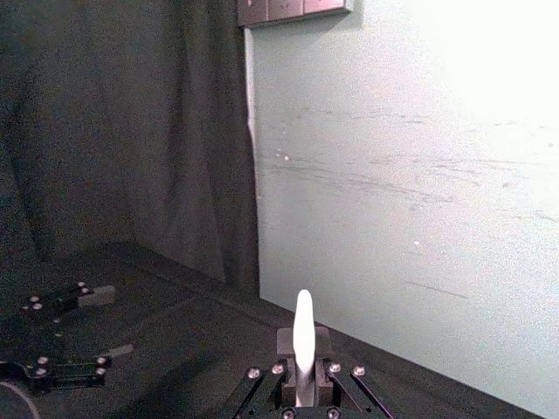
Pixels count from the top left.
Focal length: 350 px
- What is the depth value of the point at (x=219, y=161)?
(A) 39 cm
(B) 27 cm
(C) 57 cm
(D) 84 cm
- (D) 84 cm
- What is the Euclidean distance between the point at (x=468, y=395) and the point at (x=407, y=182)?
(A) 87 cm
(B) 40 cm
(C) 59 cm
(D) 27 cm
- (B) 40 cm
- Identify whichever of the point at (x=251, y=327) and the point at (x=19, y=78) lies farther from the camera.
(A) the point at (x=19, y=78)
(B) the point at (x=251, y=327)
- (A) the point at (x=19, y=78)
